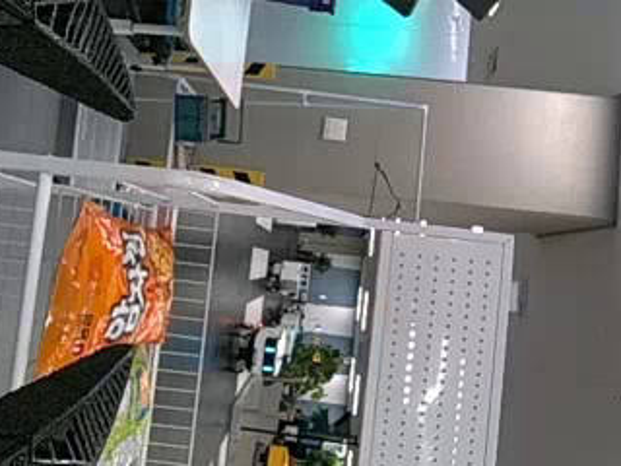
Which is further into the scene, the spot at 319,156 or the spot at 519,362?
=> The spot at 519,362.
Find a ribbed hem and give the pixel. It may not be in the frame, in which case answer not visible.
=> not visible
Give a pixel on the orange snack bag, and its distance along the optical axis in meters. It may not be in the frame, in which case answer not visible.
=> 101,292, 0.4 meters
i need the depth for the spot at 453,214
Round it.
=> Roughly 2.5 meters.
